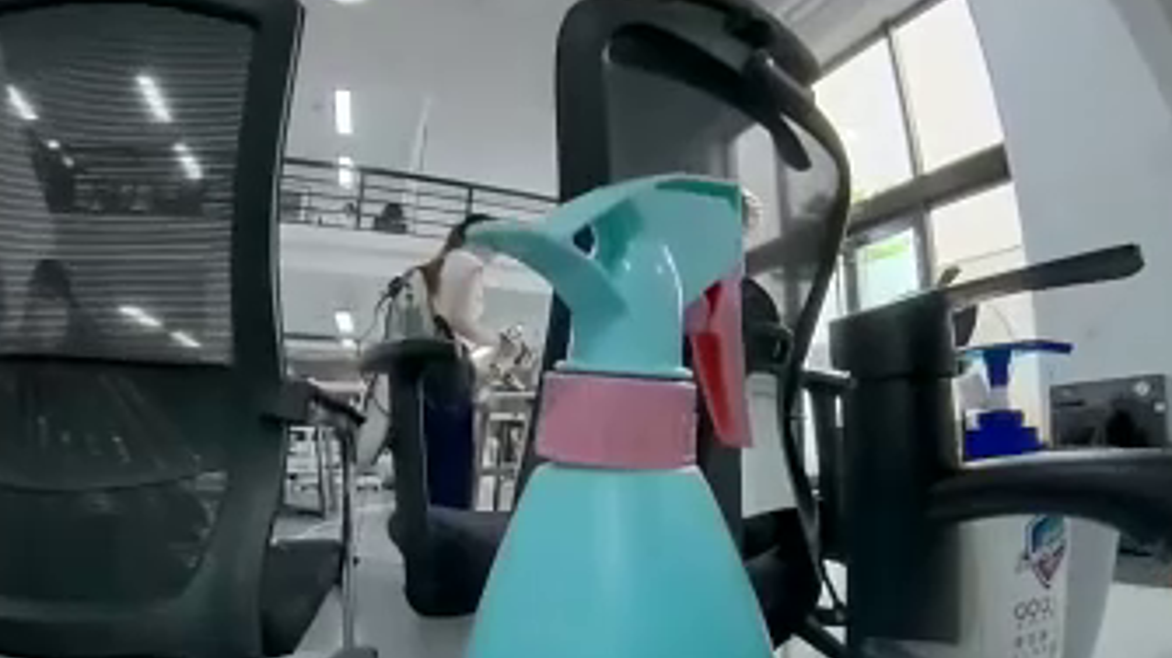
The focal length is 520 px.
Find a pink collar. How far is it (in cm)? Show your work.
Pixel: (620, 418)
Opposite edges: (541, 415), (695, 428)
Apparent size = √((695 - 541)² + (428 - 415)²) = 155 px
Real size ≈ 2.5 cm
Depth = focal length · real size / apparent size = 520 · 2.5 / 155 = 8.4 cm
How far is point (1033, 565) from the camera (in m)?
0.167
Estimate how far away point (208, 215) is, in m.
0.360
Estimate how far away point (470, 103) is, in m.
5.356
